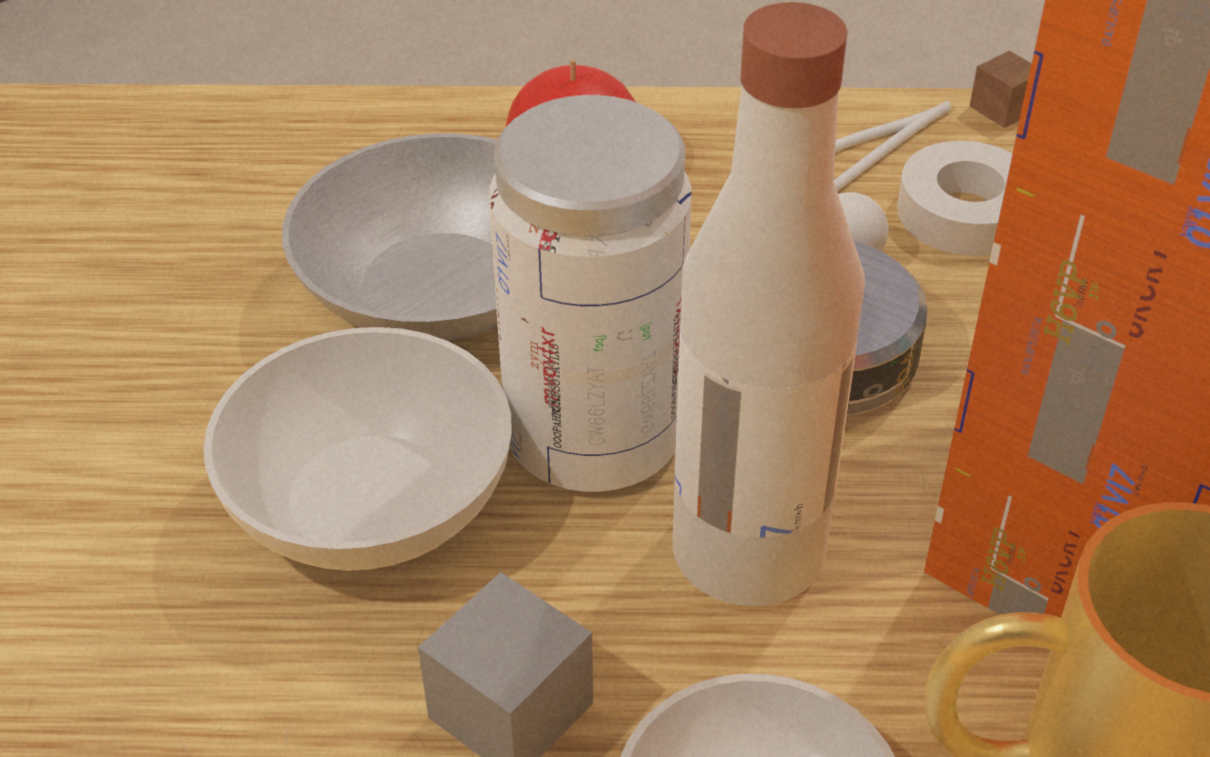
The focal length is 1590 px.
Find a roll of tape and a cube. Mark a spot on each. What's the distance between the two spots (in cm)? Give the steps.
Roll of tape: at (945, 211), depth ≈ 74.0 cm
Cube: at (1001, 88), depth ≈ 80.9 cm
Gap across the image ≈ 8.2 cm
Depth gap = 80.9 − 74.0 = 6.9 cm
Straight-line distance = √(gap across the image² + depth gap²) = √(8.2² + 6.9²) = 10.7 cm
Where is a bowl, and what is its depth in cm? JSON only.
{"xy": [358, 447], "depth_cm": 65.5}
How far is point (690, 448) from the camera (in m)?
0.562
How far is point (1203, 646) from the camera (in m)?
0.520
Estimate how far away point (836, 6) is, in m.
2.444
